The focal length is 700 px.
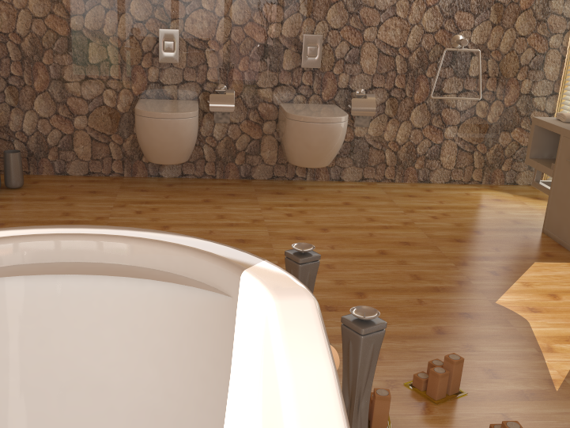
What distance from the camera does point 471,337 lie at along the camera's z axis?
8.56 feet

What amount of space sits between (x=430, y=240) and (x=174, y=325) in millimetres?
2472

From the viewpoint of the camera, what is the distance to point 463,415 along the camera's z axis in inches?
82.8

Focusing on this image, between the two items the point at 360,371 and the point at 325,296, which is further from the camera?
the point at 325,296

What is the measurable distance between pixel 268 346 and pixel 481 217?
3217 mm

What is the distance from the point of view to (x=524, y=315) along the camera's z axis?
2833 mm

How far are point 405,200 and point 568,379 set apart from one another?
2.10 m

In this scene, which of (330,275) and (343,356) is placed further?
(330,275)

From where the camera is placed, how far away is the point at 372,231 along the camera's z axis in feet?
12.3

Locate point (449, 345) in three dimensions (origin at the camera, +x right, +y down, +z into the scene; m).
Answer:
(0.59, 0.47, 2.54)

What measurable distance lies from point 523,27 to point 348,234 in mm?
1930

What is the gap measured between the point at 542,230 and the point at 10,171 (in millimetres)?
3033

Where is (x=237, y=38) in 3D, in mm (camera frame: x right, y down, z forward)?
(-293, -1074, 4328)

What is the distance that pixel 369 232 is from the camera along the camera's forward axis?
3.72m

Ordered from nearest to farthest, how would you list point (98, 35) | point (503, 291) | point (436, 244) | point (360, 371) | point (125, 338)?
1. point (125, 338)
2. point (360, 371)
3. point (503, 291)
4. point (436, 244)
5. point (98, 35)

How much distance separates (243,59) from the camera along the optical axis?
4.37 m

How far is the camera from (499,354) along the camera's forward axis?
8.18 feet

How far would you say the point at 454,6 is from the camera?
444 centimetres

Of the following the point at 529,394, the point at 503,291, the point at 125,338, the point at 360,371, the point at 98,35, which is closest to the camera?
the point at 125,338

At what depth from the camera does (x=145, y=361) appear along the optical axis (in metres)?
1.40

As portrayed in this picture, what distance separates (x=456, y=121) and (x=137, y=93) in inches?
81.2

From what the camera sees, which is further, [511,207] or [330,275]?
[511,207]

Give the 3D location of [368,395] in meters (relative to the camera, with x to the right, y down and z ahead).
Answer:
(0.20, 0.44, 1.68)
